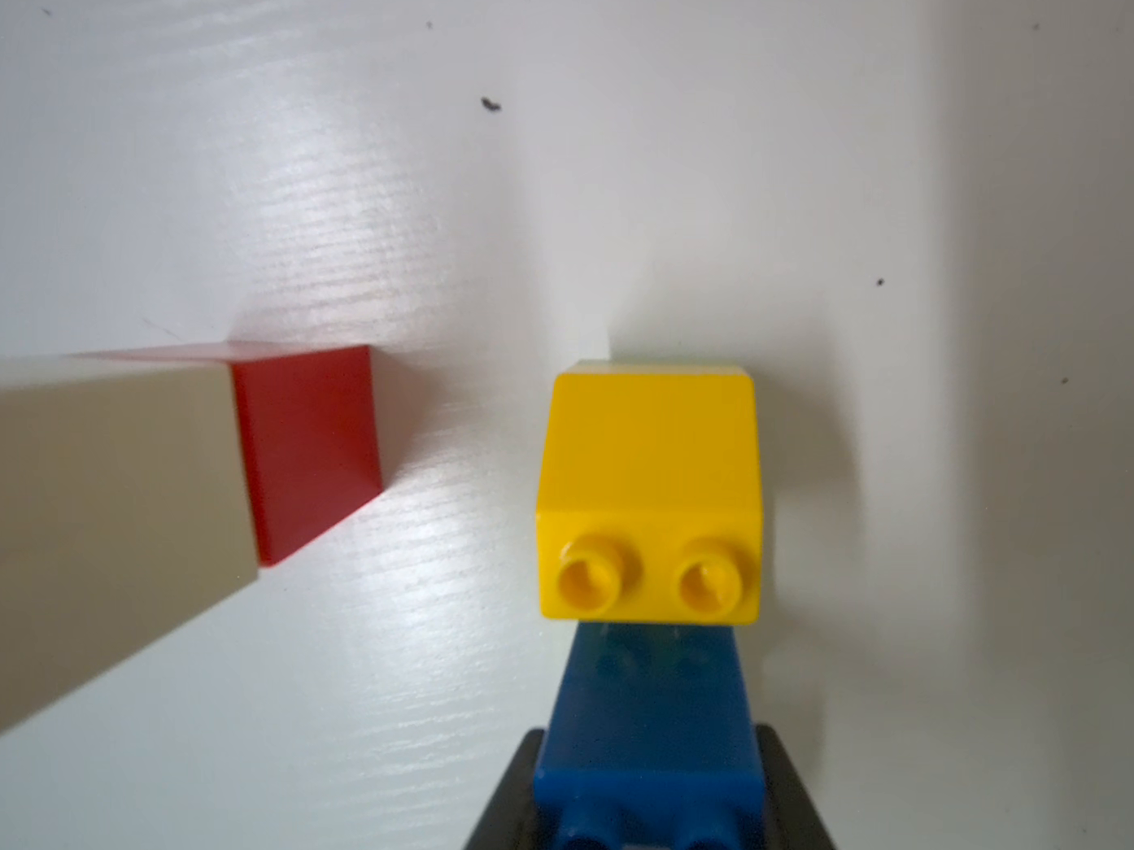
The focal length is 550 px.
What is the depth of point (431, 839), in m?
0.15
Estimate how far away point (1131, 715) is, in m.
0.14
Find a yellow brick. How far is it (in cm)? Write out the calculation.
Location: (647, 457)
Edge pixels: (538, 490), (761, 496)
Apparent size = √((761 − 538)² + (496 − 490)²) = 223 px
Actual size ≈ 3.1 cm
Distance = focal length × actual size ÷ apparent size = 550 × 3.1 ÷ 223 = 7.6 cm
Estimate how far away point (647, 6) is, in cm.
10.0
